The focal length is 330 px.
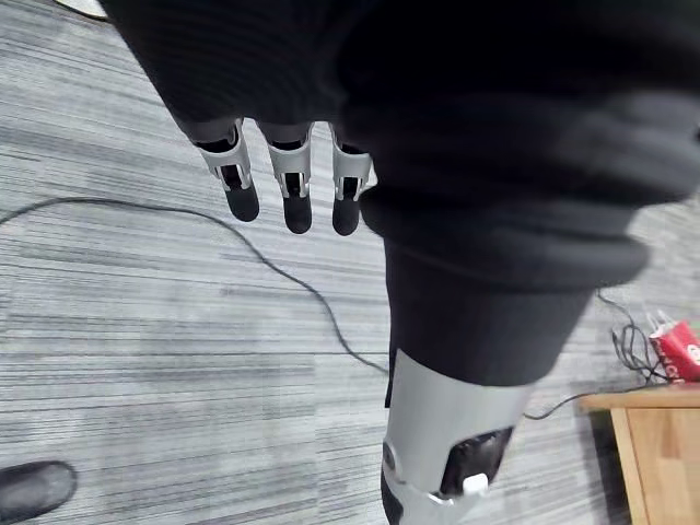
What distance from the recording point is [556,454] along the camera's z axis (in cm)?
86.9

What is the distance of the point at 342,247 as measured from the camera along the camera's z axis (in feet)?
2.367

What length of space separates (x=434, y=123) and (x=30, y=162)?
706 millimetres

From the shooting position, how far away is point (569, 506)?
0.842 m

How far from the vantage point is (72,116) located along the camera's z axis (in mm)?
543

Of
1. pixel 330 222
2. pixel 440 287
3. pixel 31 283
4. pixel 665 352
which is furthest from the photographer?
pixel 665 352

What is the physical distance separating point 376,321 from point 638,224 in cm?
162.0

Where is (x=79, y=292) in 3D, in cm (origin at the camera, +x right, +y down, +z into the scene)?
(-41.4, 2.9, 48.9)

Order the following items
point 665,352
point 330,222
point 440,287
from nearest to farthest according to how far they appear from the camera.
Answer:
1. point 440,287
2. point 330,222
3. point 665,352

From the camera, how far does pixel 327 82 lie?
55 mm

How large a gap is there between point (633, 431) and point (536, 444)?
10.07 inches

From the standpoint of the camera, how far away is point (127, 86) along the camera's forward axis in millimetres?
594

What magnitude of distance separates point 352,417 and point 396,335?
632mm

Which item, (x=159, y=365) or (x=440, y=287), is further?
(x=159, y=365)

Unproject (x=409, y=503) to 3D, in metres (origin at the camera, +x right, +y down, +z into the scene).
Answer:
(0.010, 0.043, 0.062)

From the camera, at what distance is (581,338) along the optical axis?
107.8 cm

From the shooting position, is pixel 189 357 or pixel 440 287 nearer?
pixel 440 287

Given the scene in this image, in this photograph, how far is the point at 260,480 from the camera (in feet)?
1.755

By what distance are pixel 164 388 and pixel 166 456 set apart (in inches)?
3.79

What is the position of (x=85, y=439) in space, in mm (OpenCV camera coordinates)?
(-374, 228, 450)

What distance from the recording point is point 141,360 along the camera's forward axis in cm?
50.3

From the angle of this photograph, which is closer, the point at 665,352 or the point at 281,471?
the point at 281,471

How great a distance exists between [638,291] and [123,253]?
178.3 centimetres
